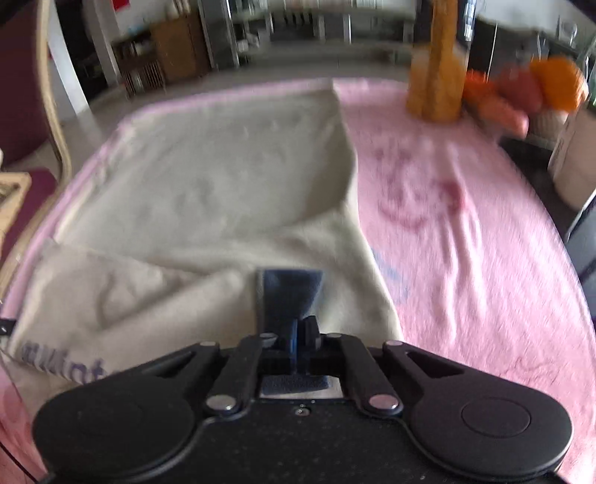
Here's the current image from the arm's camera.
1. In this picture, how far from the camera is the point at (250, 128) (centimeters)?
35.4 centimeters.
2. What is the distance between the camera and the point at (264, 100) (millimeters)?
412 millimeters.
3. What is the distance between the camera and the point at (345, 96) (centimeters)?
40.1 centimeters.
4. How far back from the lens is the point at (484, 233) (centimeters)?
22.1 centimeters.
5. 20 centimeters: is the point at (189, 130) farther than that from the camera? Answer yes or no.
Yes.
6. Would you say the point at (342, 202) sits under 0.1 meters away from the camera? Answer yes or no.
No.
